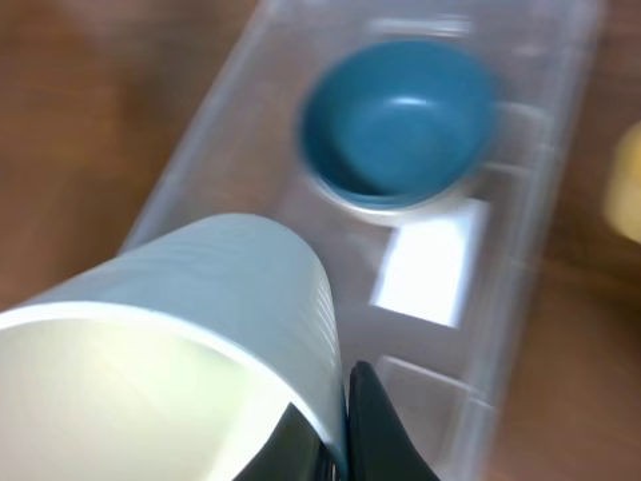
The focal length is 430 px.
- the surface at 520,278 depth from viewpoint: 36.7cm
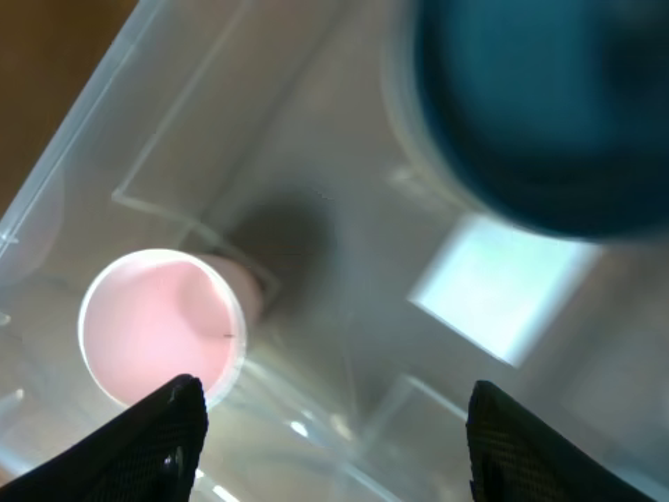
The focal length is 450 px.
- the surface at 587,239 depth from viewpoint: 18.9cm
